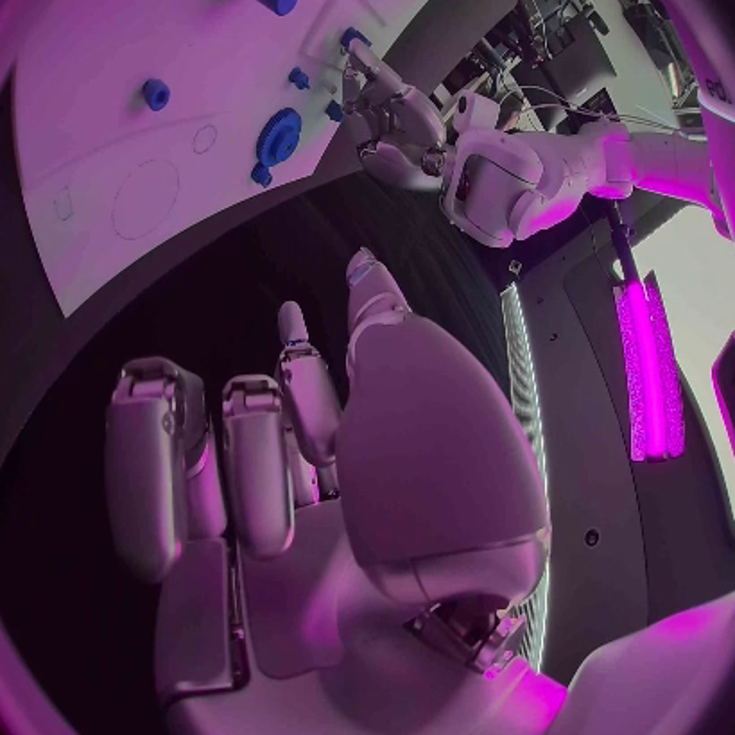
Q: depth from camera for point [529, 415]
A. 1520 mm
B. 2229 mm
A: A. 1520 mm
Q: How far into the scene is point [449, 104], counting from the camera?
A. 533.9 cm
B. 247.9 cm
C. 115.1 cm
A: C. 115.1 cm
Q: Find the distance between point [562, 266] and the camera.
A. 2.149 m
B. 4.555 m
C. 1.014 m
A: A. 2.149 m
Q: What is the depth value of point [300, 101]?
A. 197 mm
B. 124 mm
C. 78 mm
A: A. 197 mm
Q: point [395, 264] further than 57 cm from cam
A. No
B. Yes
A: B. Yes
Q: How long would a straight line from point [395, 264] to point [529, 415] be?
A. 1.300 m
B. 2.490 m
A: A. 1.300 m
